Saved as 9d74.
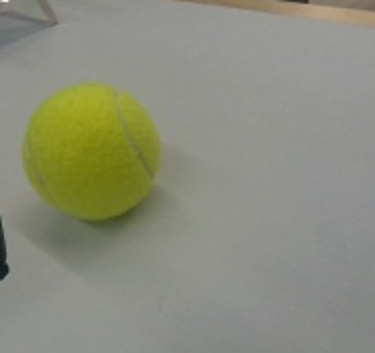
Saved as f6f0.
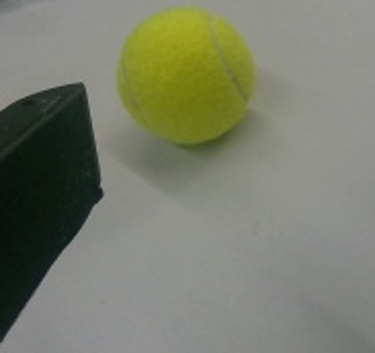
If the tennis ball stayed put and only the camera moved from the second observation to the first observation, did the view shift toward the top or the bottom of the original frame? The top.
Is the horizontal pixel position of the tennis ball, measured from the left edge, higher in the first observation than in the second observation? No.
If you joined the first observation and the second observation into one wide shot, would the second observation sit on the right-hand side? No.
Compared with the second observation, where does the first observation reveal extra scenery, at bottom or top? Top.
